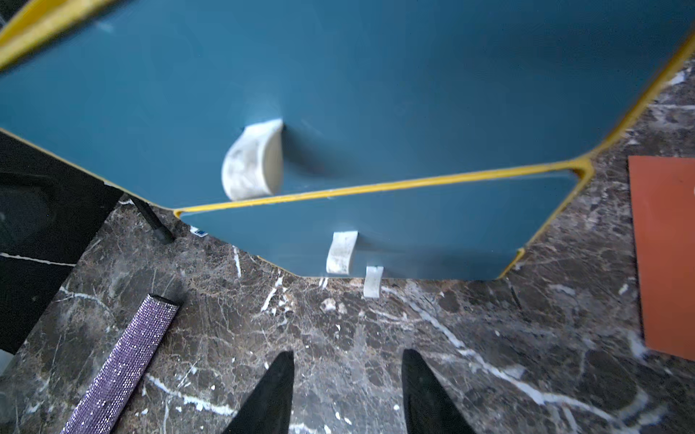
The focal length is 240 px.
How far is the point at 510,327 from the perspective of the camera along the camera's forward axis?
7.32 inches

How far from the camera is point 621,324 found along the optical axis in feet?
0.54

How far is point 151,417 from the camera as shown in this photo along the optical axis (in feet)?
0.85

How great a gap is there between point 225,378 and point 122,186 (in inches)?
8.49

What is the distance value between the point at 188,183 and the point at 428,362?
0.20 meters

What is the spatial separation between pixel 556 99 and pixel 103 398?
40.8 centimetres

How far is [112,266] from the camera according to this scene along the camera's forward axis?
39.0 cm

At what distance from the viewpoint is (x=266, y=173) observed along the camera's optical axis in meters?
0.06

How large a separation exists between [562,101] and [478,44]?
0.03m

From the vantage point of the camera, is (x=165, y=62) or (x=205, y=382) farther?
(x=205, y=382)

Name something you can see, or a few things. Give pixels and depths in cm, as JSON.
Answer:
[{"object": "glittery purple microphone", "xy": [120, 367], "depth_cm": 26.0}]

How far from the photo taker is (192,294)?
1.009ft

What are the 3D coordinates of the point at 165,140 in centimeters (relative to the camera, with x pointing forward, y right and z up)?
(8.0, -5.9, 2.6)

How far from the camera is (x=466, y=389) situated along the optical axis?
180 mm

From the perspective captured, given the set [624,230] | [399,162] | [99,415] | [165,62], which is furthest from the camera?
[99,415]

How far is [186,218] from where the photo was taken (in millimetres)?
136

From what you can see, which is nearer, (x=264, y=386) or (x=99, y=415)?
(x=264, y=386)

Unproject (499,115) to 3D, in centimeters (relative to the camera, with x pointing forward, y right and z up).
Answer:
(6.2, 4.0, 2.5)
